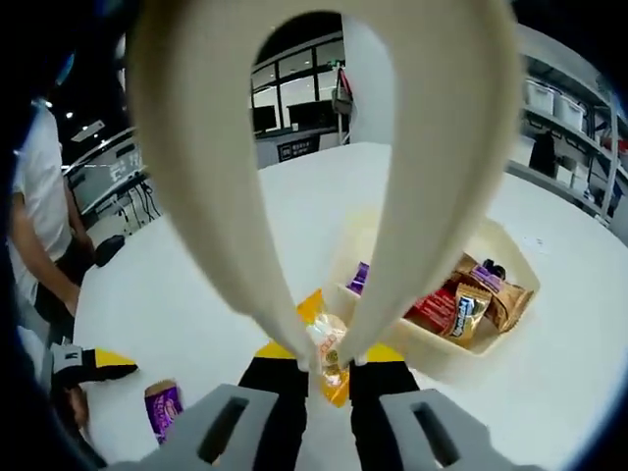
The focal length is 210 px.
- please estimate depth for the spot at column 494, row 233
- 194 mm.
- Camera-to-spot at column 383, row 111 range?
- 1877 mm.
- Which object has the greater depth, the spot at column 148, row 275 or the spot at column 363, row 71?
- The spot at column 363, row 71.
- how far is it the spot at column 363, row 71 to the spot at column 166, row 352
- 2648 mm.
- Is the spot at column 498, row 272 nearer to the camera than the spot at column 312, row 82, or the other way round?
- The spot at column 498, row 272.
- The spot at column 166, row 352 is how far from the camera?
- 126 mm.
